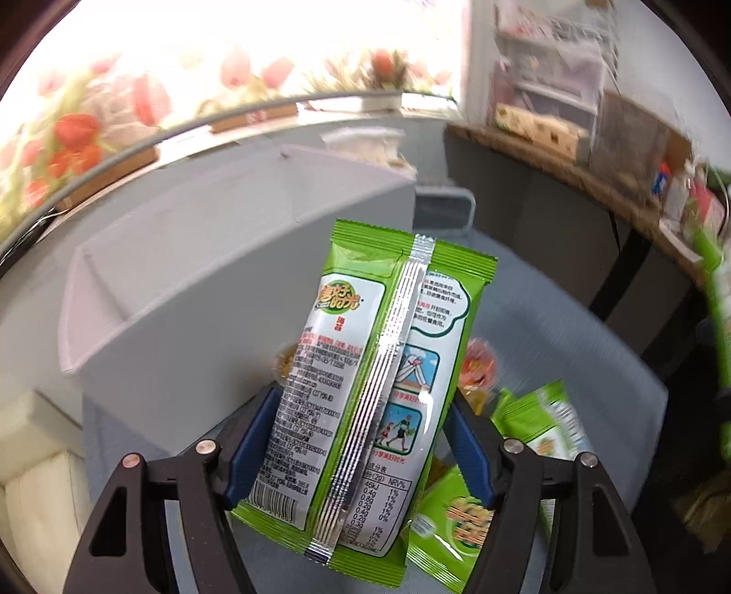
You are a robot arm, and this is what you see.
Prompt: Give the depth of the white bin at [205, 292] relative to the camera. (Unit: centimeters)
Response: 12.8cm

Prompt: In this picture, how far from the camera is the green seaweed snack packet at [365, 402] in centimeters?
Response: 9.2cm

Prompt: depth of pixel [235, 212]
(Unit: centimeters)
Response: 30.9cm

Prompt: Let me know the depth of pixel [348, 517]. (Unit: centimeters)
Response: 7.9cm

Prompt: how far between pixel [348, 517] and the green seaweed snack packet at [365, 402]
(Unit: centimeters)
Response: 4.3cm

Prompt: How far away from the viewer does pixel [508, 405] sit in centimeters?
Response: 16.9cm

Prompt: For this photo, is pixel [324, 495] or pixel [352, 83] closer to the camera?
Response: Pixel [324, 495]

